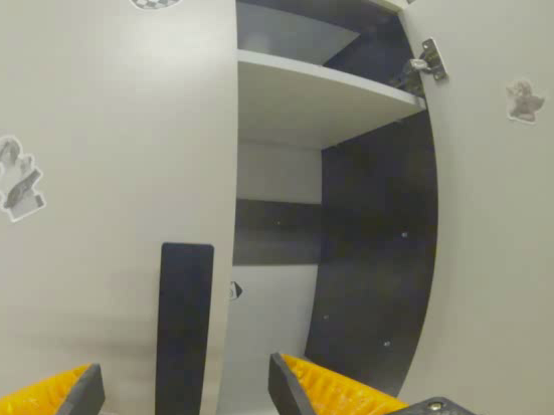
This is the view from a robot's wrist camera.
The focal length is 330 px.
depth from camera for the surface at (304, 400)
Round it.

11 cm

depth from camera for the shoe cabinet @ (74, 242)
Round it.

17 cm

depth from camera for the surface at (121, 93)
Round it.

19 cm

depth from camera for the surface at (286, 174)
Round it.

55 cm

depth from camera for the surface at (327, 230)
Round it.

57 cm

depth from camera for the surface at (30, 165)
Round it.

16 cm

